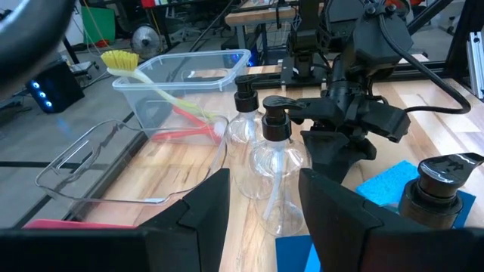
### Distance, please: fingertips to the black pump cap located at x=276, y=121.
14.8 cm

